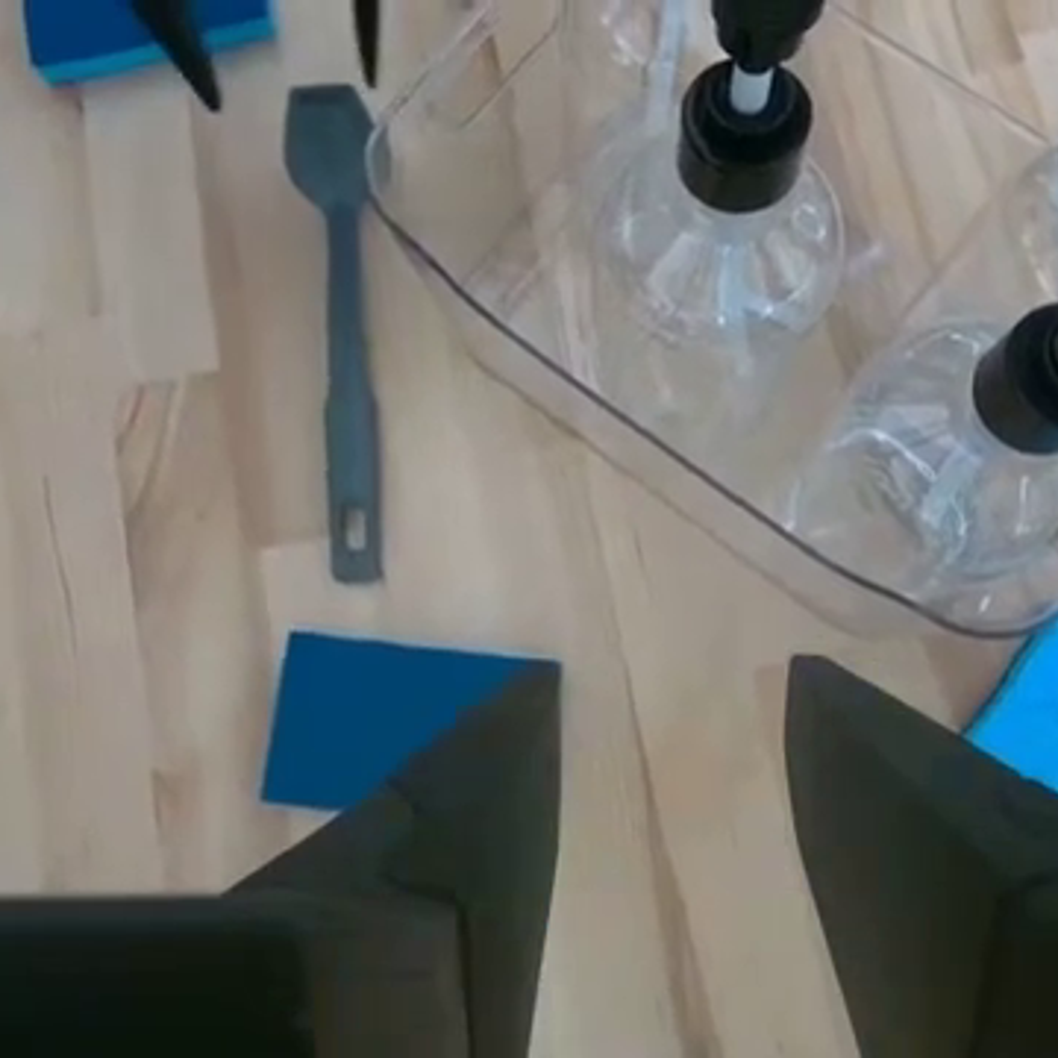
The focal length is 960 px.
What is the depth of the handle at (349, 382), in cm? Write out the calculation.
True size ≈ 15.9 cm
Edges: (343, 210), (358, 583)
Size in the image = sqrt((358 - 343)^2 + (583 - 210)^2) = 373 px
Distance = focal length * true size / size in the image = 960 * 15.9 / 373 = 40.9 cm
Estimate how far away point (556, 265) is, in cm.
40.3
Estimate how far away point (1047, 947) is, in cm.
5.7
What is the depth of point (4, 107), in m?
0.420
